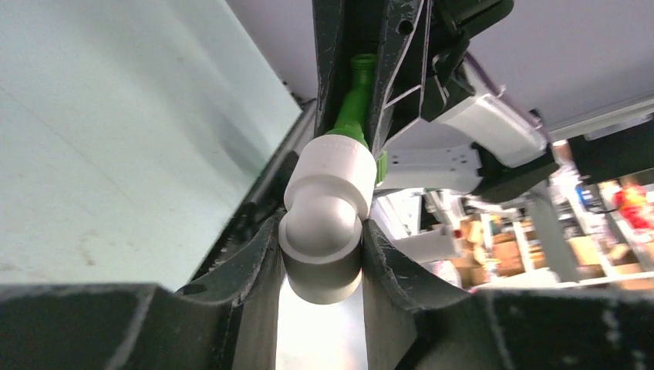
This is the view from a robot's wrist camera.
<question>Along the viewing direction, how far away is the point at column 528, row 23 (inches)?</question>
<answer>About 23.6 inches.</answer>
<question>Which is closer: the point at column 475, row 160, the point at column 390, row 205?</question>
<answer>The point at column 475, row 160.</answer>
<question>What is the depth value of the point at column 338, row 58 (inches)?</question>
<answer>About 7.8 inches.</answer>
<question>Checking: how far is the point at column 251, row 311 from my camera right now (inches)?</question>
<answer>About 3.0 inches.</answer>
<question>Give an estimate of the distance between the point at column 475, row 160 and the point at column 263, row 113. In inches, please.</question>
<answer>About 14.9 inches.</answer>
